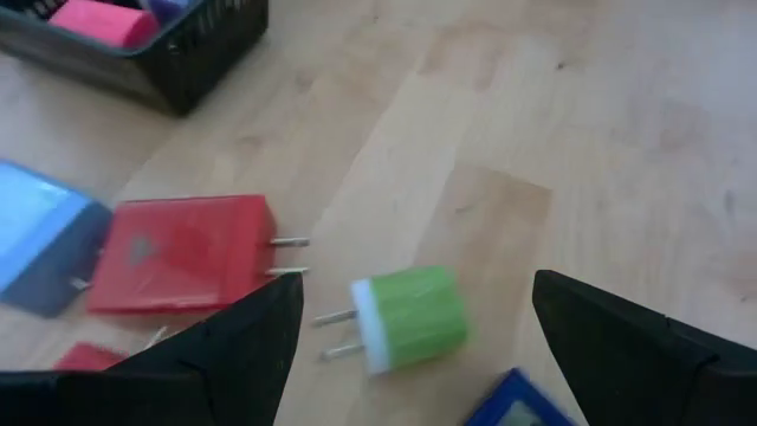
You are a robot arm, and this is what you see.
end effector tip to the red block at <181, 253> distance: 3 inches
TCP correction for the light-blue block at <38, 241>: Left by 5 inches, then up by 0 inches
sideways and up-down TCP shift to the green plug: Left by 0 inches, then down by 1 inch
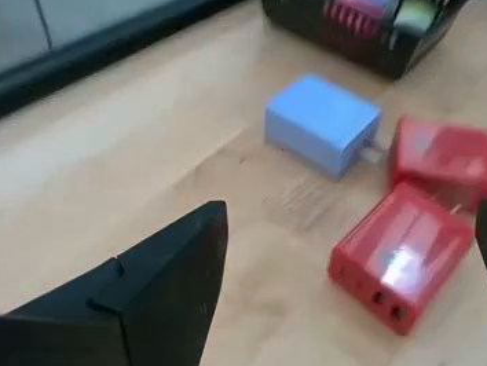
end effector tip to the light-blue rectangular block distance: 6 inches
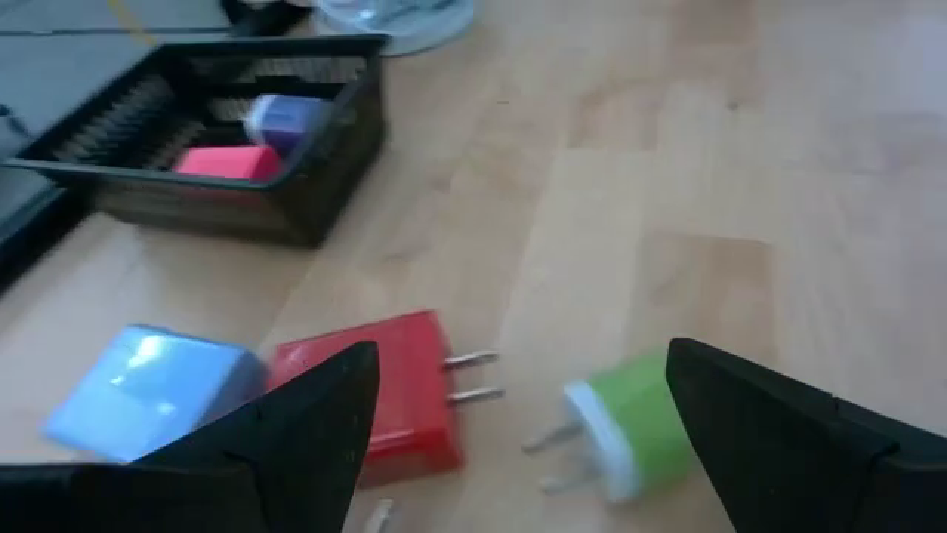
end effector tip to the red plug block at <415, 388> distance: 2 inches
